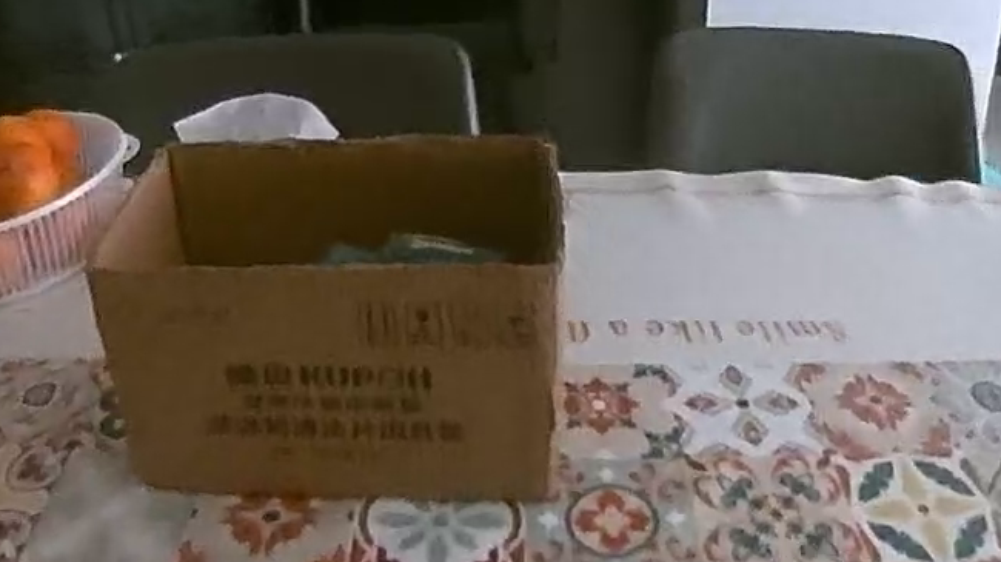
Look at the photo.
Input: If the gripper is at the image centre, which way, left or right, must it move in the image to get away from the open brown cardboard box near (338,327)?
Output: Right
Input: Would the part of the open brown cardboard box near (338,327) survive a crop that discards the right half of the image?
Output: Yes
